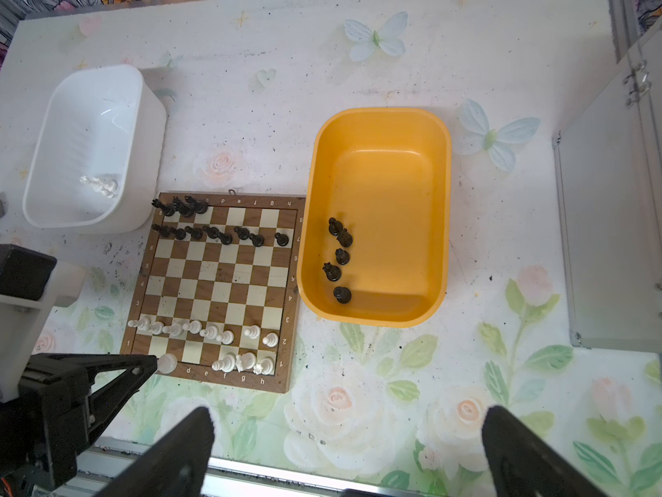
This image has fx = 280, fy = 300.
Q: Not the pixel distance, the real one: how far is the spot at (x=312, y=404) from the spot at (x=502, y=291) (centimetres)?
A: 26.7 cm
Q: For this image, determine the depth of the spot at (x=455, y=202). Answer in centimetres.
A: 36.4 cm
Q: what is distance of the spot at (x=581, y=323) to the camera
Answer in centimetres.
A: 28.2 cm
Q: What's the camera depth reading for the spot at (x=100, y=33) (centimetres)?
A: 59.9 cm
